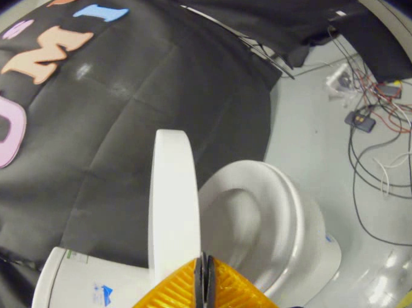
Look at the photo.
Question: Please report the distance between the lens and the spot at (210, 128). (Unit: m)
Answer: 0.792 m

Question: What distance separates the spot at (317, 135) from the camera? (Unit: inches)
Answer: 28.1 in

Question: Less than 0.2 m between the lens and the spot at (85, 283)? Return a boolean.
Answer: false

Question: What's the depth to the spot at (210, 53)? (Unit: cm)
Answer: 82.0 cm

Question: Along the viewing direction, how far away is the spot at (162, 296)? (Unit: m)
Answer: 0.077 m

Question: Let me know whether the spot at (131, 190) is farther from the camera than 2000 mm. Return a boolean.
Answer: false

